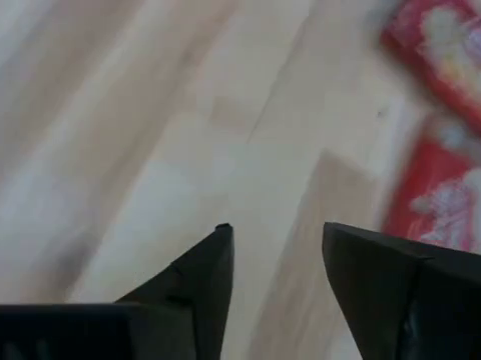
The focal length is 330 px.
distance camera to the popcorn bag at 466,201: 24.0 centimeters
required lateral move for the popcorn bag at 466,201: right
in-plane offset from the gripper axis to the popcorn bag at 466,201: right: 15.3 centimeters / down: 4.0 centimeters
